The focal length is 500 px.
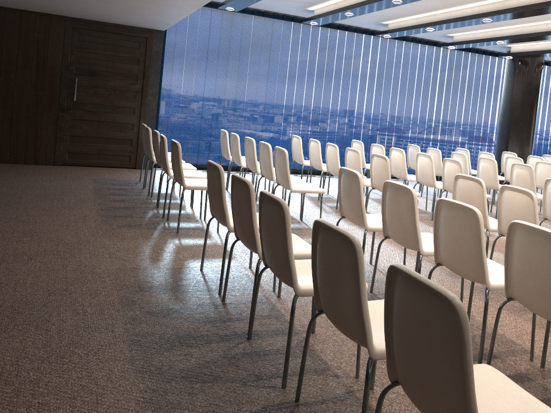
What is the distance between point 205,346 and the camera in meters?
2.90

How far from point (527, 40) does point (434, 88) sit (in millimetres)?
2804

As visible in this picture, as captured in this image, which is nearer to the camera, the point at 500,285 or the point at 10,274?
the point at 500,285

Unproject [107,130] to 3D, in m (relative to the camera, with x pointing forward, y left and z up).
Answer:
(8.50, 2.87, 1.29)

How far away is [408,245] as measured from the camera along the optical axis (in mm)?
3581

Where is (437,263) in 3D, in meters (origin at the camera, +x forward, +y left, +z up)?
(3.30, -1.04, -0.36)

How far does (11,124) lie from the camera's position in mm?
7926

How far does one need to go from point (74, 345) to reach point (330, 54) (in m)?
8.37

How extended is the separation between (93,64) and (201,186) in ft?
14.4

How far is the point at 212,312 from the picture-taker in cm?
334

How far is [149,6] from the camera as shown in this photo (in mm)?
6124

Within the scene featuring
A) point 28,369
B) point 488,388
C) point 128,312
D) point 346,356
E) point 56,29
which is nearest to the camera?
point 488,388

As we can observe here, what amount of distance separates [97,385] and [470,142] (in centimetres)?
1095

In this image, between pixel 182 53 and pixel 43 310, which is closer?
pixel 43 310

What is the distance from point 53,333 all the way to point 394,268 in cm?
206

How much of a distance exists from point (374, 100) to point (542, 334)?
25.0 ft

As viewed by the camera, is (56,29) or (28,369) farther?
(56,29)

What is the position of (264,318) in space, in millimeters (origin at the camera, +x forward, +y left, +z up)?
(3329, 66, -700)

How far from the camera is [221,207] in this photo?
3.62 meters

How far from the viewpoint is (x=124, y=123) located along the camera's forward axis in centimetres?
859

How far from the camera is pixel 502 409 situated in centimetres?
173

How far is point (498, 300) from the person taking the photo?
4.09 meters

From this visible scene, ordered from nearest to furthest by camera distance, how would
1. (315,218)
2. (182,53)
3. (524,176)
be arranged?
(315,218) → (524,176) → (182,53)
